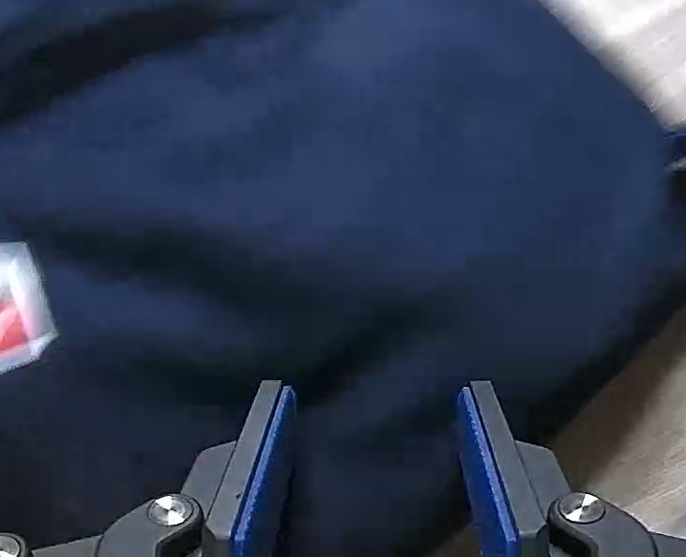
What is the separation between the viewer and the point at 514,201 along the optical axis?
172 millimetres

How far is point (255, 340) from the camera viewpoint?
14.3cm

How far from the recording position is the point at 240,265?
0.147 meters

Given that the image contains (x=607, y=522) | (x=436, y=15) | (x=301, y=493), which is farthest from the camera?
(x=436, y=15)

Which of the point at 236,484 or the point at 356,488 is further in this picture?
the point at 356,488

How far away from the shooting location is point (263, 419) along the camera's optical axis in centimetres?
11.4

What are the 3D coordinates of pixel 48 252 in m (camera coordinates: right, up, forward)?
(-0.077, 0.006, 0.140)

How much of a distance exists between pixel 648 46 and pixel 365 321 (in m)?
0.239

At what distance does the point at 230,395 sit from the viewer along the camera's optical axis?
0.138m

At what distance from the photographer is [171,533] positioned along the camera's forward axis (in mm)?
80

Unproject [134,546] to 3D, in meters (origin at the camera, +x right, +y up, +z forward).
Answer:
(-0.031, -0.040, 0.077)

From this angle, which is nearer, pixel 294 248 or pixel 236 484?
pixel 236 484

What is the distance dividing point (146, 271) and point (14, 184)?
49mm

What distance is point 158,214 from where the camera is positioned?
0.483ft

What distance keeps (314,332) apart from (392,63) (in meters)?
0.091

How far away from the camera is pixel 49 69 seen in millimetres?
160

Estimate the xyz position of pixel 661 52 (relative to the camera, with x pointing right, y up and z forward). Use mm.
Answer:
(172, 121, 268)

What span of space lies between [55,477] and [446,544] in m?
0.097

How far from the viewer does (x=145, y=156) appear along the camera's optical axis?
155 millimetres

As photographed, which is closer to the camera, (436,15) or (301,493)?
(301,493)

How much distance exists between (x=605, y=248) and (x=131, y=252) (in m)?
0.142

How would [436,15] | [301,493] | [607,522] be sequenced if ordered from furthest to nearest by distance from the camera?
[436,15] → [301,493] → [607,522]

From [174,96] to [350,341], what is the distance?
90 millimetres
